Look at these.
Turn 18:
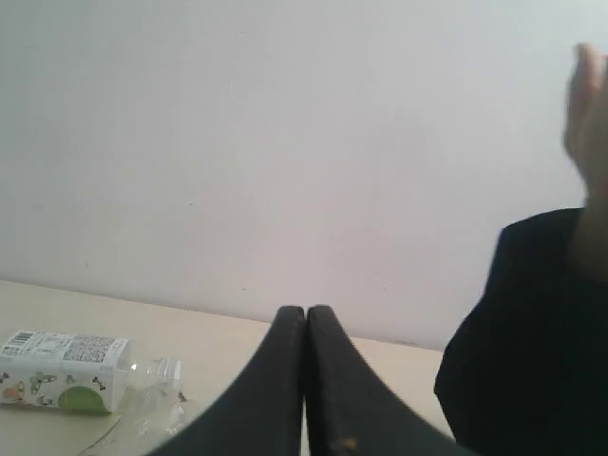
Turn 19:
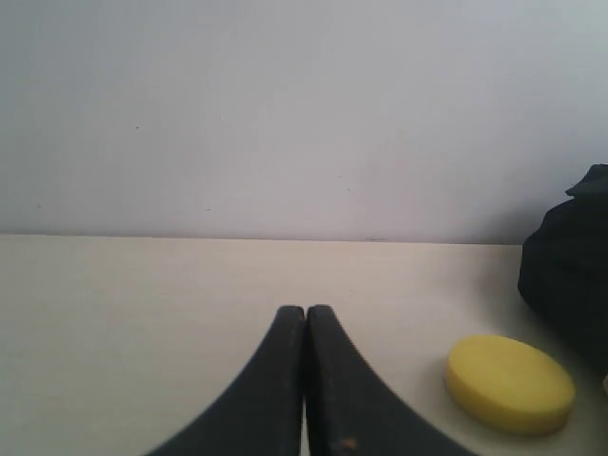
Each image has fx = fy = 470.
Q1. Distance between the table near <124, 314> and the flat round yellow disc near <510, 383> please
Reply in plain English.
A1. Between the table near <124, 314> and the flat round yellow disc near <510, 383>, the distance is 39.3 cm.

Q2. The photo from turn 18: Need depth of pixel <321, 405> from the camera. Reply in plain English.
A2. The distance between the lens and pixel <321, 405> is 7.7 cm.

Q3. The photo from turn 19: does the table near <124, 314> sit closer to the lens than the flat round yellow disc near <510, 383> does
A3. No.

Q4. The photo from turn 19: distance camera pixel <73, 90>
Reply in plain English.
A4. The distance from the camera to pixel <73, 90> is 63.0 cm.

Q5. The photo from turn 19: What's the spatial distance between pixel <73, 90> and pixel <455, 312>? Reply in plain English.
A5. Taking depth into account, pixel <73, 90> and pixel <455, 312> are 56.4 cm apart.

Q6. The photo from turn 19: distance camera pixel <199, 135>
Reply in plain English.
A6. The distance between the camera and pixel <199, 135> comes out to 65.9 cm.

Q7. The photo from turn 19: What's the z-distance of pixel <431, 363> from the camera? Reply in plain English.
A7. The photo places pixel <431, 363> at a depth of 46.4 cm.

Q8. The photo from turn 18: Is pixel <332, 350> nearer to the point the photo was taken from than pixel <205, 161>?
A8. Yes.

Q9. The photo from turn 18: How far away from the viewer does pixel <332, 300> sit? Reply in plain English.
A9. Along the camera's viewing axis, pixel <332, 300> is 73.2 cm out.

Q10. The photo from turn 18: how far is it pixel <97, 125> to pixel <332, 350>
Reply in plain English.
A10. Pixel <97, 125> and pixel <332, 350> sit about 67.4 cm from each other.

